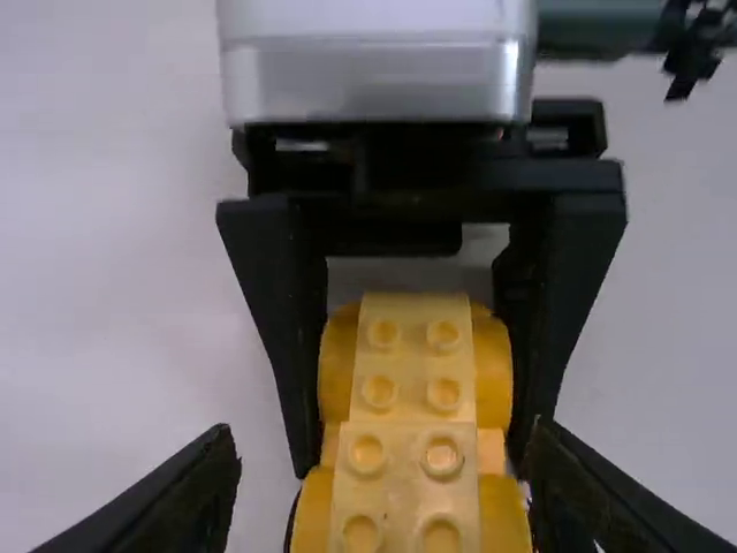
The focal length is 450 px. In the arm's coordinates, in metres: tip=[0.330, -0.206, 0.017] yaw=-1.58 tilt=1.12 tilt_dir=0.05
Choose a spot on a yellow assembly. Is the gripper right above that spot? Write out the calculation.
Yellow assembly: pixel (413, 357)
Spot straight below the gripper: (387, 460)
Gap right in the picture ~ 0.008 m
Gap up in the picture ~ 0.027 m
Picture right, in the arm's axes = (cos(yaw), sin(yaw)) = (cos(-1.58), sin(-1.58)) = (-0.009, -1.000)
Picture up, in the arm's axes = (-sin(yaw), cos(yaw)) = (1.000, -0.009)
Move = gap right * picture right + gap up * picture up = 0.008 * (-0.009, -1.000) + 0.027 * (1.000, -0.009) = (0.027, -0.008) m
Goal = tip + move = (0.330, -0.206) + (0.027, -0.008) = (0.357, -0.214) m
Length of the move = sqrt(0.027**2 + (-0.008)**2) = 0.028 m
Lined up (within 0.02 m)? 0.028 >= 0.02, so no
